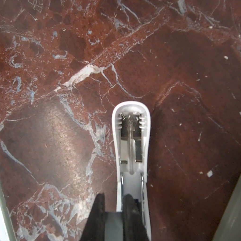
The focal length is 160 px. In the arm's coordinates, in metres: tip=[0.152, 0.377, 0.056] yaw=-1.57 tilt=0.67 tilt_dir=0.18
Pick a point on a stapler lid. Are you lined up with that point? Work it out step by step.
Stapler lid: at (130, 139)
Where the gripper would land if lowered vertically: (116, 184)
Gap right in the image: about 0.012 m
Gap up in the image: about 0.034 m
Image right, in the arm's axes = (cos(yaw), sin(yaw)) = (cos(-1.57), sin(-1.57)) = (0.001, -1.000)
Image up, in the arm's axes = (-sin(yaw), cos(yaw)) = (1.000, 0.001)
Move = gap right * image right + gap up * image up = 0.012 * (0.001, -1.000) + 0.034 * (1.000, 0.001) = (0.034, -0.012) m
New position = tip + move = (0.152, 0.377) + (0.034, -0.012) = (0.186, 0.365) m
Length of the move = sqrt(0.034^2 + (-0.012)^2) = 0.036 m
Lined up (within 0.02 m)? 0.036 >= 0.02, so no
